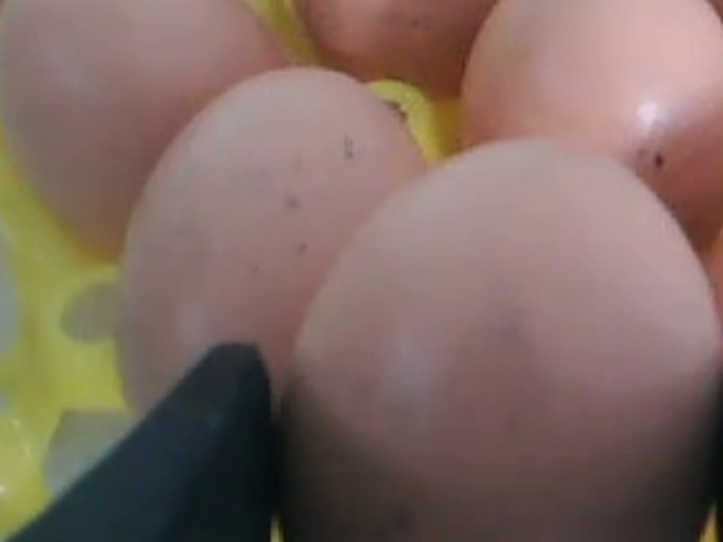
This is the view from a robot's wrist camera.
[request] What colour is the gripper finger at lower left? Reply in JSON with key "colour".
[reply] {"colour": "black"}
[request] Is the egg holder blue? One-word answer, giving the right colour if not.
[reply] Yellow
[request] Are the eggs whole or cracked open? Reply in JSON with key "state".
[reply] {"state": "whole"}
[request] Quick one: depth of the single brown egg at pixel <502, 464>?
[reply] 10.1 cm
[request] What's the distance to pixel <471, 295> from the camera position?
[reply] 10.4 cm
[request] is the camera less than 25 cm away from pixel <52, 410>
Return a boolean.
[reply] true
